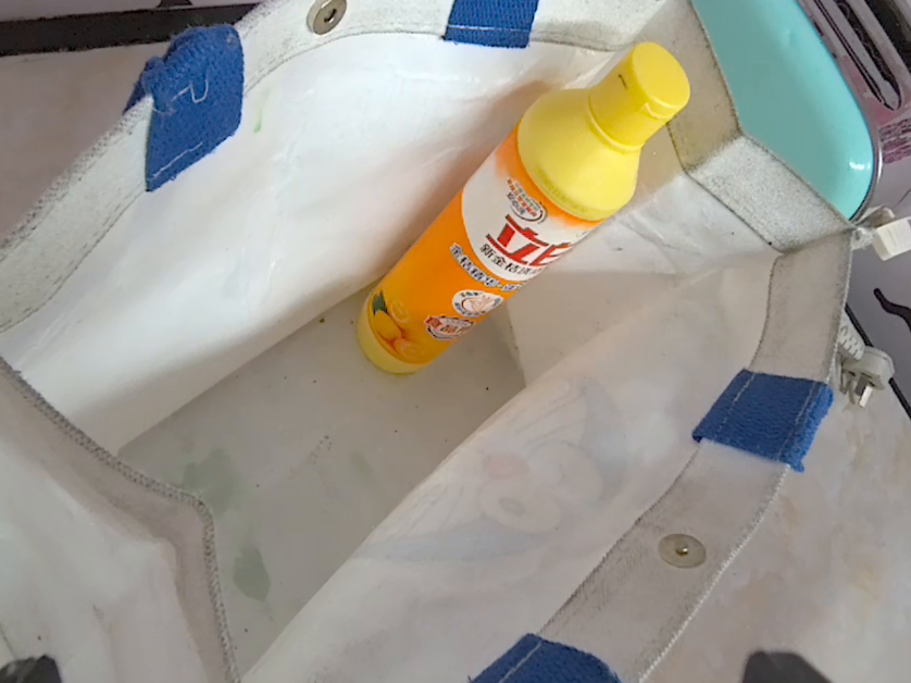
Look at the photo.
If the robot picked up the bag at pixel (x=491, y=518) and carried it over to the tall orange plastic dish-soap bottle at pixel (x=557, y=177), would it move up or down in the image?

up

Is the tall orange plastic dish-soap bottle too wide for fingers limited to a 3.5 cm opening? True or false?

true

